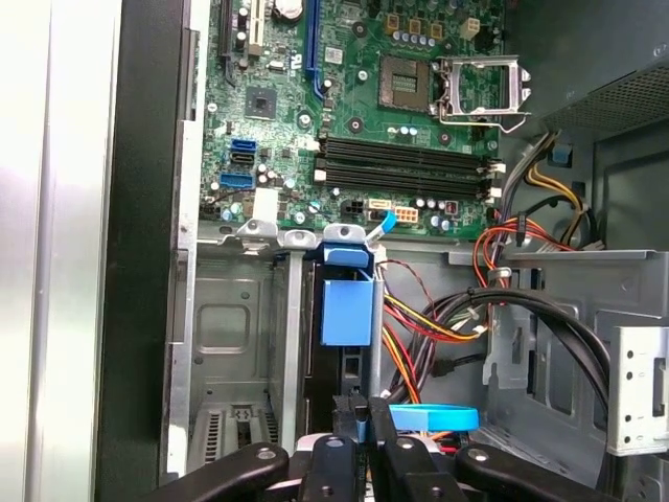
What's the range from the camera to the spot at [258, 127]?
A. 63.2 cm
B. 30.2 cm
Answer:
B. 30.2 cm
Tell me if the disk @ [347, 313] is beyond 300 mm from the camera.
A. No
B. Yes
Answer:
A. No
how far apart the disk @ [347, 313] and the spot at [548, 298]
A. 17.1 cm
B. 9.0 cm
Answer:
A. 17.1 cm
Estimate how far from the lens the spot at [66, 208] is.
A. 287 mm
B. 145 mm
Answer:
A. 287 mm
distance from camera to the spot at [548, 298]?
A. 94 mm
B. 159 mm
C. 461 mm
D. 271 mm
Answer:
D. 271 mm
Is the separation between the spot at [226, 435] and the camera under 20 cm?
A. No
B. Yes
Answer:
A. No
